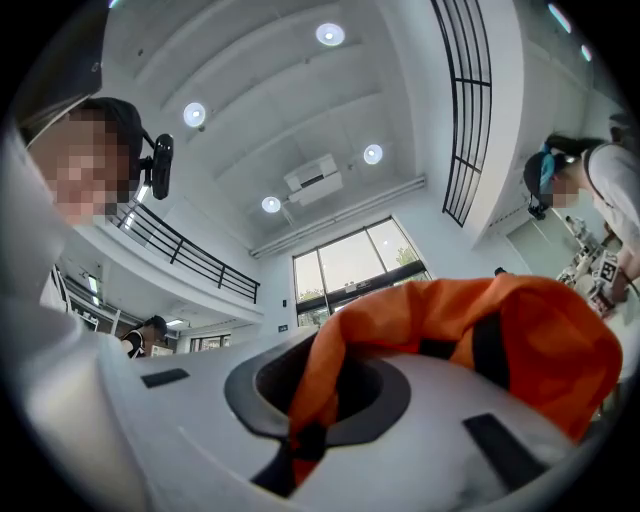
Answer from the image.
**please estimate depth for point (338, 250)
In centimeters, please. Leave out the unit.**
470

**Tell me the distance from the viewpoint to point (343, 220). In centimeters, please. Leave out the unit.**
470

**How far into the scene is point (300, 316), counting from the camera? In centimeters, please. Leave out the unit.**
399

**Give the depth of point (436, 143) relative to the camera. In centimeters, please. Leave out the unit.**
259

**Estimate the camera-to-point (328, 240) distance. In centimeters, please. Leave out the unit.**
497

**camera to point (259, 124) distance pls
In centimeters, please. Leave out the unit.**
328

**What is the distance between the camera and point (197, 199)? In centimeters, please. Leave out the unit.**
355

